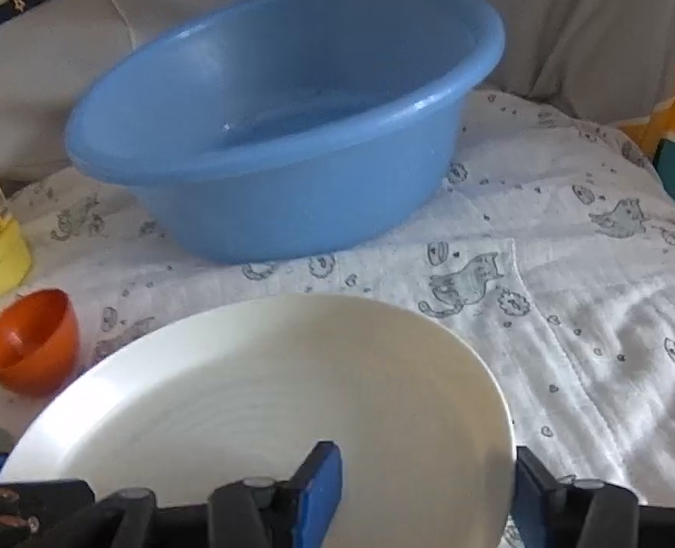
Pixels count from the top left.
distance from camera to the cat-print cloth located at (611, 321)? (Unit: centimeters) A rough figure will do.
24 centimeters
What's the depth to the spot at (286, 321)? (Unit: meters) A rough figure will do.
0.21 meters
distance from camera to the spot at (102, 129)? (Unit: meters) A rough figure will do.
0.34 meters
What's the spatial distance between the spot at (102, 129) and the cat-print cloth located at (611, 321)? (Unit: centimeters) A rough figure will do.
32 centimeters
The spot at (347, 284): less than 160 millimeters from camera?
no
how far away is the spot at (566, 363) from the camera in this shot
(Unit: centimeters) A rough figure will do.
22 centimeters
